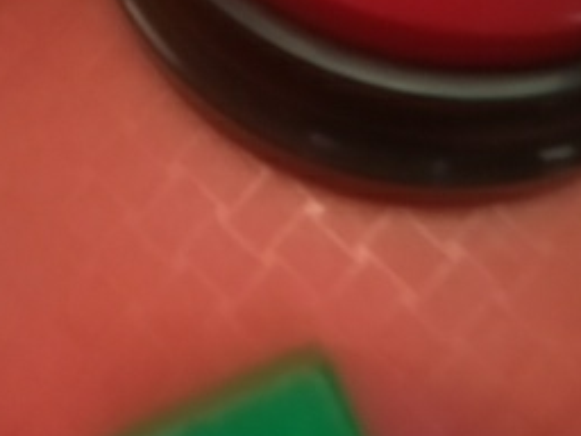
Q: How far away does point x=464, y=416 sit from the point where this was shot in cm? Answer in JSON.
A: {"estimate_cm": 9.1}
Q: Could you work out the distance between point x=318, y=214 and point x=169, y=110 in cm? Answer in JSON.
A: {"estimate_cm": 2.3}
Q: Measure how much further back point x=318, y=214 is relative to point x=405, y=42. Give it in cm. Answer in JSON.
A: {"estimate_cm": 2.4}
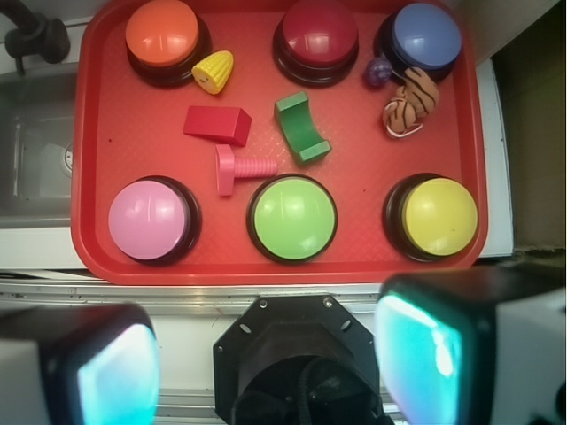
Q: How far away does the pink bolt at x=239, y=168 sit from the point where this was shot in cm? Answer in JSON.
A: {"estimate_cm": 26.9}
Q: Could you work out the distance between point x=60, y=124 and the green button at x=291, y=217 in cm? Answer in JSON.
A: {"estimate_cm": 27.4}
